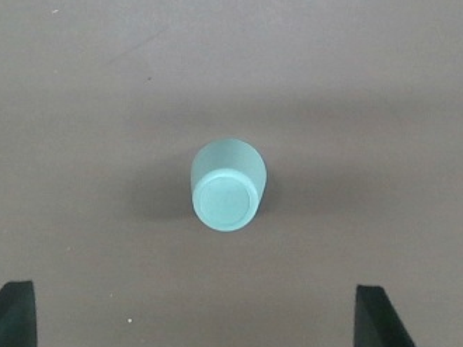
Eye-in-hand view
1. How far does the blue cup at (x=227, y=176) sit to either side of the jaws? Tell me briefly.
Looks like 0.6 centimetres to the right.
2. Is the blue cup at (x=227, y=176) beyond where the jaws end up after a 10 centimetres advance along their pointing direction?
Yes.
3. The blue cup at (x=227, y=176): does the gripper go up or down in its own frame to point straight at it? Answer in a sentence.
It's down.
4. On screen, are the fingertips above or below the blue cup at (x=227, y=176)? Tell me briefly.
The fingertips appear below the blue cup at (x=227, y=176) in the picture.
